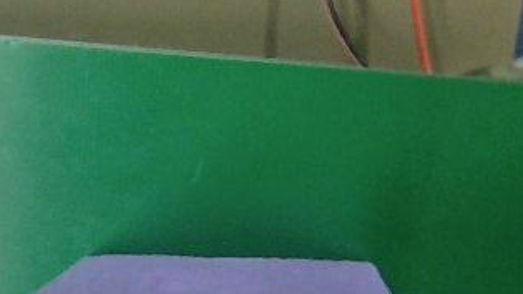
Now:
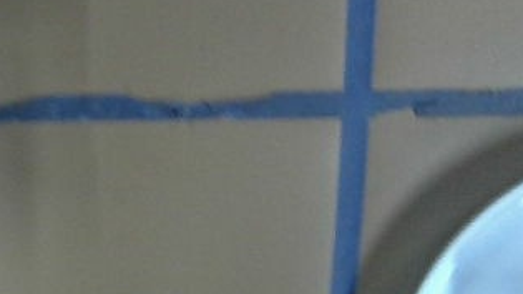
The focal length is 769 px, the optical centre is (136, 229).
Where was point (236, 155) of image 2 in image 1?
out of view
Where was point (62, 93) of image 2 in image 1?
out of view
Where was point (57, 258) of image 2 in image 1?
out of view
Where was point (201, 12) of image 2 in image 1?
out of view
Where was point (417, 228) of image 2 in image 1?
out of view
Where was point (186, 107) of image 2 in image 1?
out of view
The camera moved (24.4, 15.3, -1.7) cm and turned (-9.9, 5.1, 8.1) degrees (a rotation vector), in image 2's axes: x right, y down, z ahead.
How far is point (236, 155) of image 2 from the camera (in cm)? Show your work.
Match in image 1: out of view, so can't triangulate
Depth by eye ≈ 28.3 cm
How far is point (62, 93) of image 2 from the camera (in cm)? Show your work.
Match in image 1: out of view, so can't triangulate
Depth by eye ≈ 28.0 cm
